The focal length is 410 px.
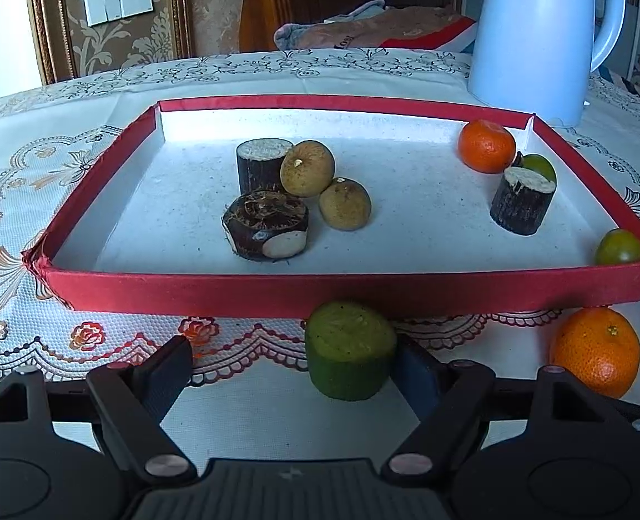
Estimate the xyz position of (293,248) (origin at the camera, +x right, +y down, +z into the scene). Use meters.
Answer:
(-0.013, -0.006, 0.201)

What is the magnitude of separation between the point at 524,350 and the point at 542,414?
11.1 centimetres

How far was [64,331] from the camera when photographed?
166 mm

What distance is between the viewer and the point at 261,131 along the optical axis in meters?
0.311

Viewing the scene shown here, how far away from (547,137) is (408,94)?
173 mm

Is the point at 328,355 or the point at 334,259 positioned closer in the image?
the point at 328,355

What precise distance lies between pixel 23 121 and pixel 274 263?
15.43 inches

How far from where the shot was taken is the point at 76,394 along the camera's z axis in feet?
0.270

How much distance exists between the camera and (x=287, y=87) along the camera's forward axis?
16.45 inches

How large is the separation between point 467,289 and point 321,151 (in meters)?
0.101

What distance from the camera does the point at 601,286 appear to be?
175 millimetres

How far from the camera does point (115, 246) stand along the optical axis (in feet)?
0.694

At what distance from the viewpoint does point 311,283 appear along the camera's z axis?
0.159 meters

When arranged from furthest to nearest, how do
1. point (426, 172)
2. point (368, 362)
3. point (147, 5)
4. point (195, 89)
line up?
point (147, 5), point (195, 89), point (426, 172), point (368, 362)

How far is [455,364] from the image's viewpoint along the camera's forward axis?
103 mm

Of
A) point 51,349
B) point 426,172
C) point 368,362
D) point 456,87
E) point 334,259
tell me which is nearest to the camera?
point 368,362

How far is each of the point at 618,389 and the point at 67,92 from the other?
0.619 metres

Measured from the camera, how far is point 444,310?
17.8 cm

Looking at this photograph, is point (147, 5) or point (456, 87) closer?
point (456, 87)

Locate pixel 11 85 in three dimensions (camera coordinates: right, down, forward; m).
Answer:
(-0.622, -0.353, 0.618)

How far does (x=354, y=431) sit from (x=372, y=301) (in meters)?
0.053

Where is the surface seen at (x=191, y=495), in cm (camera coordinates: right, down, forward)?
(-1.8, 3.5, 5.2)

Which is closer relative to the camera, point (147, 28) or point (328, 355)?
point (328, 355)
